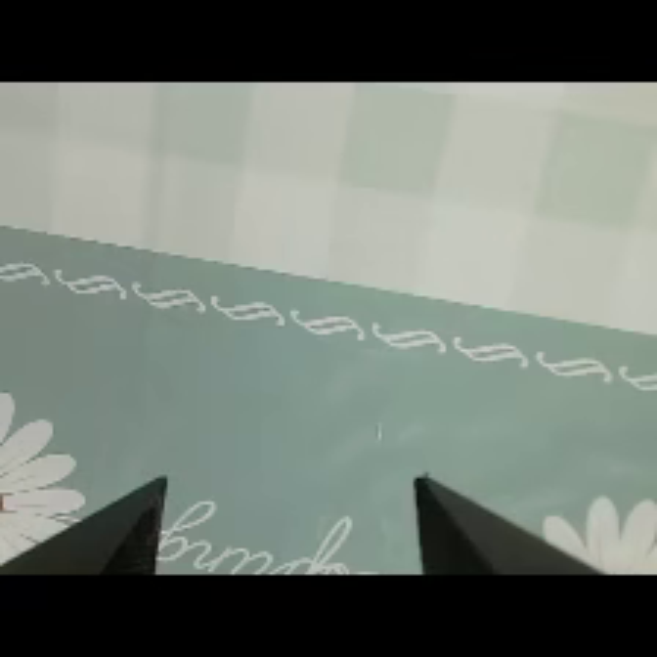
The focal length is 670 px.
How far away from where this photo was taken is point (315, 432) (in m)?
0.321

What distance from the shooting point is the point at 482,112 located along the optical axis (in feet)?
0.924

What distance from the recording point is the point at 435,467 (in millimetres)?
321

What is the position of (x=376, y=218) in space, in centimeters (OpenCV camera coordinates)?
(4.0, -6.5, 29.7)

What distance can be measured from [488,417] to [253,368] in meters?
0.112

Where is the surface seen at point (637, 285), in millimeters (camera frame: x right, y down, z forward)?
(154, -35, 295)

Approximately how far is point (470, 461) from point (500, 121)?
0.153 m

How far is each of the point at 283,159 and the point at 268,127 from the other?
0.58 inches

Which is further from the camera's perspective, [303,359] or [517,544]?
[303,359]

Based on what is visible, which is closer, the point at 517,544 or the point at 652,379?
the point at 517,544

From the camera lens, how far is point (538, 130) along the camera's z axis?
0.281 meters

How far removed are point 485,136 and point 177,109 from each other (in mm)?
132

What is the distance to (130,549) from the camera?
0.527 ft

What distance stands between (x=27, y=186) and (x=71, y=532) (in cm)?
20.6

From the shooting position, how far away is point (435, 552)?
0.581ft

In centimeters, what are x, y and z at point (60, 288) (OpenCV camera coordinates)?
(-10.5, -3.6, 31.5)

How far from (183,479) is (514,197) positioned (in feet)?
0.658

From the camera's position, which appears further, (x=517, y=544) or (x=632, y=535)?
(x=632, y=535)

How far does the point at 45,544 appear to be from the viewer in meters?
0.145

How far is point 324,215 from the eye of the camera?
298mm

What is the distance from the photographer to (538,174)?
0.286 metres
